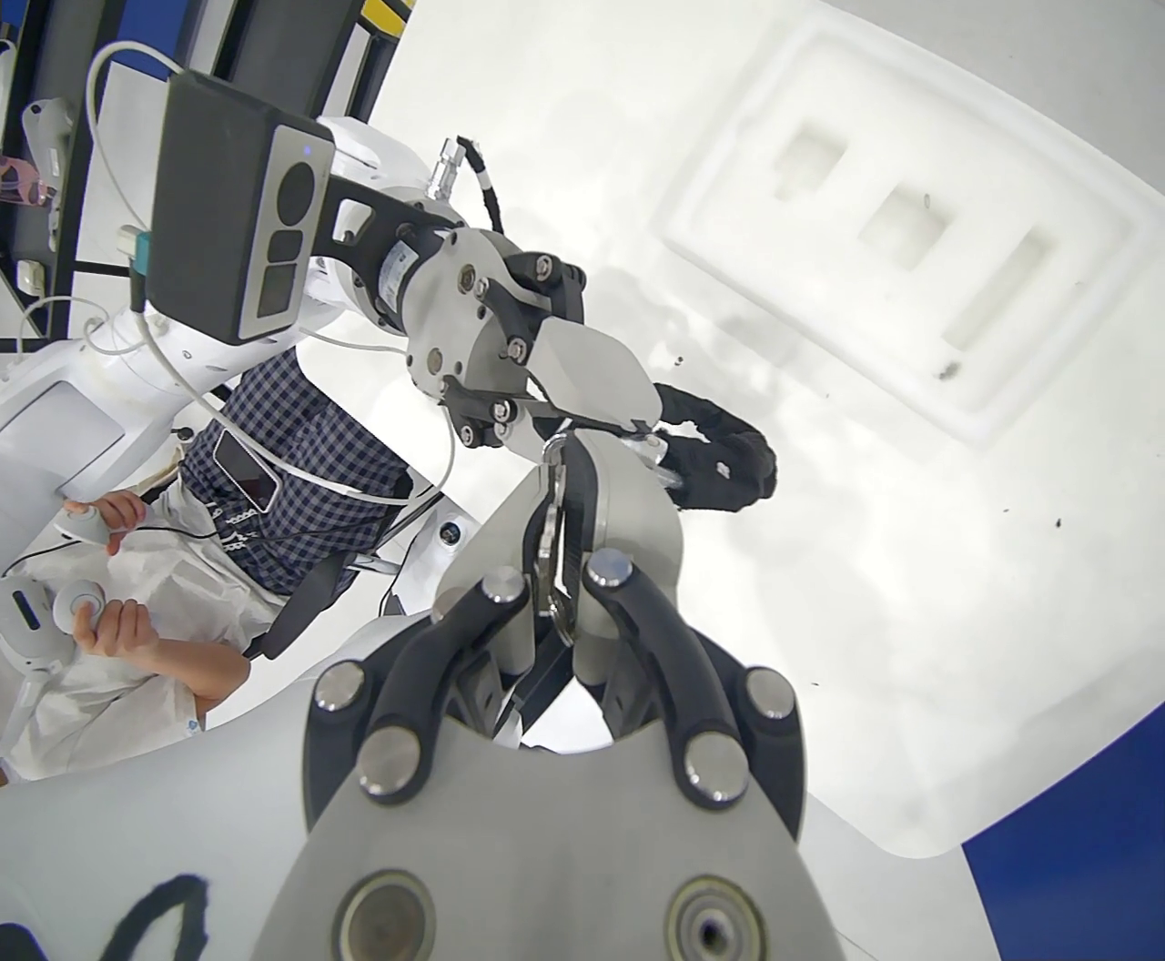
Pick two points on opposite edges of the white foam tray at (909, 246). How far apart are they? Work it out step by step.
Actual size ≈ 21.8 cm
Edge pixels: (826, 348), (997, 90)
Size in pixels = √((997 − 826)² + (348 − 90)²) = 310 px
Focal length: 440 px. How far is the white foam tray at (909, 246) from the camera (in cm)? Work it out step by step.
Depth = focal length × actual size ÷ size in pixels = 440 × 21.8 ÷ 310 = 30.9 cm
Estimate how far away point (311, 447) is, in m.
0.70
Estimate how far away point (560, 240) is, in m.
0.44
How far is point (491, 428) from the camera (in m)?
0.20
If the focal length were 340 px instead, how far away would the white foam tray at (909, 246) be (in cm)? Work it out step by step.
Depth = focal length × actual size ÷ size in pixels = 340 × 21.8 ÷ 310 = 23.9 cm
